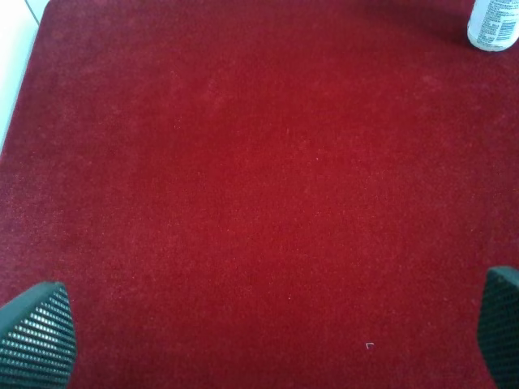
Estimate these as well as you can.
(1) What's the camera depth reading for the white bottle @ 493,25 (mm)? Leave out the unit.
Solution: 462
